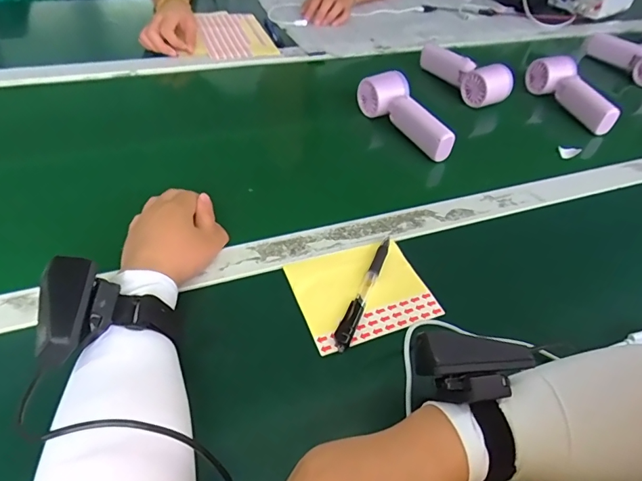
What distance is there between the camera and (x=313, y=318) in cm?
37.6

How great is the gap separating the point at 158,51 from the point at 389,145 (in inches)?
16.18

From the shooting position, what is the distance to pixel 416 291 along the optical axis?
0.406 meters

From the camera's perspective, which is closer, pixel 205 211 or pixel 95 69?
pixel 205 211

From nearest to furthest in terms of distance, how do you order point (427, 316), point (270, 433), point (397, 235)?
point (270, 433), point (427, 316), point (397, 235)

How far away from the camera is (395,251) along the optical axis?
0.433 meters

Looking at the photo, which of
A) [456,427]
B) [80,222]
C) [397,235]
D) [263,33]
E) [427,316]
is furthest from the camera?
[263,33]

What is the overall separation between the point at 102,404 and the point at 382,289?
244mm

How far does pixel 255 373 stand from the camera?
1.171ft

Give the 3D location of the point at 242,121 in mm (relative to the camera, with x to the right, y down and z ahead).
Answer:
(-148, -226, 822)

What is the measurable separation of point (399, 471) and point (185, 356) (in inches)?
7.62

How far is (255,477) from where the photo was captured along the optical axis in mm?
320

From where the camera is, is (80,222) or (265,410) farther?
(80,222)

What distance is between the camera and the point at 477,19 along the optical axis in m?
0.958

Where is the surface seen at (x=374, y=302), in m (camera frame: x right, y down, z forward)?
(0.049, 0.056, 0.393)

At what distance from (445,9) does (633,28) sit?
400mm

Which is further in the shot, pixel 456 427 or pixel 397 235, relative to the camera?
pixel 397 235

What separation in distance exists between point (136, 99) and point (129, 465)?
62.4cm

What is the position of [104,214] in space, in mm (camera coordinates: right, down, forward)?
(-288, -35, 574)

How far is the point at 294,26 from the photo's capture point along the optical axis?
0.841m

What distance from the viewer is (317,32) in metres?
0.834

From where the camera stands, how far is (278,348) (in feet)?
1.198

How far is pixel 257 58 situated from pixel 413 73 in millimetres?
277
